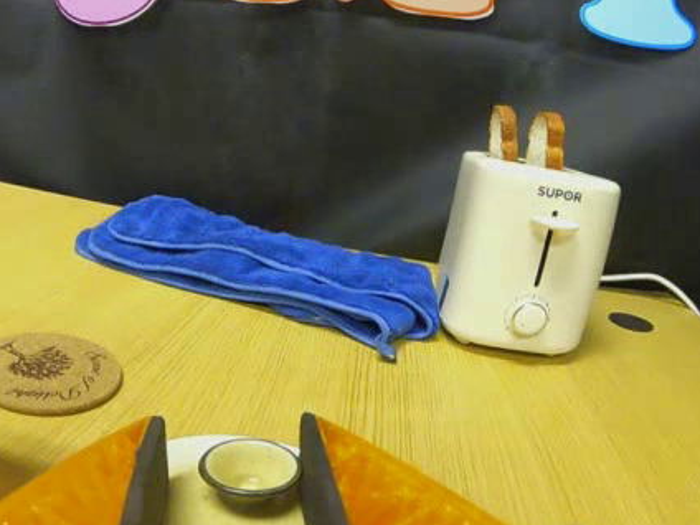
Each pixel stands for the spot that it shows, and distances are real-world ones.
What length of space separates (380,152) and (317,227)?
0.152m

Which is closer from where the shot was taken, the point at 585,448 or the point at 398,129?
the point at 585,448

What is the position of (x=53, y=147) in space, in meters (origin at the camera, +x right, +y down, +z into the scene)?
(-0.487, -0.209, 0.754)

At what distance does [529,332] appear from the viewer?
40.5 centimetres

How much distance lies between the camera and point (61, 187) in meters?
0.771

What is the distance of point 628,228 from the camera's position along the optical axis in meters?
0.647

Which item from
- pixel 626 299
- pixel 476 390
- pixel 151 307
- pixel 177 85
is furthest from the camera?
pixel 177 85

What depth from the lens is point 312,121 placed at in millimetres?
713

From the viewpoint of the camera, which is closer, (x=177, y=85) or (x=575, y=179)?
(x=575, y=179)

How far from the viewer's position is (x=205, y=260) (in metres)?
0.472

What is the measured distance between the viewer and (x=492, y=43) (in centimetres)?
64.9

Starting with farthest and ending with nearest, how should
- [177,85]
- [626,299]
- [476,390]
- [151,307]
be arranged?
1. [177,85]
2. [626,299]
3. [151,307]
4. [476,390]

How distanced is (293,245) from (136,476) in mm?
407

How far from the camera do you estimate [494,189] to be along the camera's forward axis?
16.04 inches

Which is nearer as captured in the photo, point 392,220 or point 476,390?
point 476,390

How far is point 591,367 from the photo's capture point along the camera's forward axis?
0.424 m

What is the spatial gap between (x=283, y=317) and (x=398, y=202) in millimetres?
355

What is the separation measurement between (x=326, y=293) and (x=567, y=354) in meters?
0.229

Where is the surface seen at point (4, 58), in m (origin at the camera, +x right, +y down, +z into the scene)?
(-0.602, -0.403, 0.720)

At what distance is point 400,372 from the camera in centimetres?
37.8

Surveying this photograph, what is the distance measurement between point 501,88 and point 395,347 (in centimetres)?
45.3

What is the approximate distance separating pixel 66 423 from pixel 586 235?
15.18 inches

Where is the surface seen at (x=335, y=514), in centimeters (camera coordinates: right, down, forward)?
(0.0, 6.1, 10.1)
